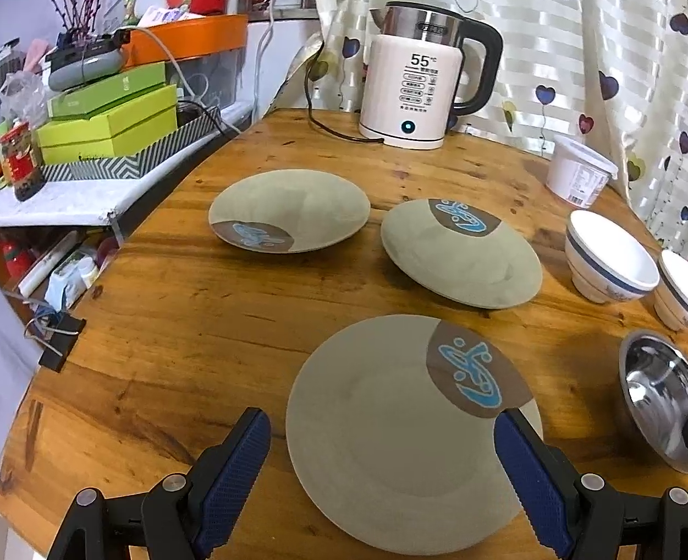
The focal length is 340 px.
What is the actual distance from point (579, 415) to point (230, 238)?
0.299 meters

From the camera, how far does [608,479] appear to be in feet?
0.471

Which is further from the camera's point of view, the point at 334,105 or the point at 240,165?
the point at 334,105

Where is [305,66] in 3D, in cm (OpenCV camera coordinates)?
(-8.0, -39.4, 53.1)

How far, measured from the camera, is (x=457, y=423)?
17.7 centimetres

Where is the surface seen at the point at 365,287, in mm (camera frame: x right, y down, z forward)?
(16, 5, 261)

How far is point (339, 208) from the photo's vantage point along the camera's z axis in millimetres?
320

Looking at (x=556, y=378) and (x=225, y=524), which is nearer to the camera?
(x=225, y=524)

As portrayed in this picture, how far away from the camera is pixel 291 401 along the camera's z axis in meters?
0.174

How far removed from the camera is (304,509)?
0.141m

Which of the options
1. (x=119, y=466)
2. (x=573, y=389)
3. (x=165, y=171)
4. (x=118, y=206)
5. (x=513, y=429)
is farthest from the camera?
(x=165, y=171)

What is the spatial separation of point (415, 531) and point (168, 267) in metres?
0.267

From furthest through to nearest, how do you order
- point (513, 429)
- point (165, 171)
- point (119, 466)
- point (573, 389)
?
1. point (165, 171)
2. point (573, 389)
3. point (119, 466)
4. point (513, 429)

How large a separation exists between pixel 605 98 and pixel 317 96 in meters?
0.614

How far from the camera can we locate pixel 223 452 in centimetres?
8.1

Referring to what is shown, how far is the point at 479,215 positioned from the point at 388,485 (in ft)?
0.904

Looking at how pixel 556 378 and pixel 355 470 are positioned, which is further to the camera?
pixel 556 378

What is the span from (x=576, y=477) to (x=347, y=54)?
2.313 ft

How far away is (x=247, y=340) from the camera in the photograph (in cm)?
21.8

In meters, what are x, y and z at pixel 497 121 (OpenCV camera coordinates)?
(0.304, -0.338, 0.595)

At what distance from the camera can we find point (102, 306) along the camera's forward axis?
0.754 feet

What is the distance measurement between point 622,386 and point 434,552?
160mm

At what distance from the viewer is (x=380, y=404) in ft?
0.607
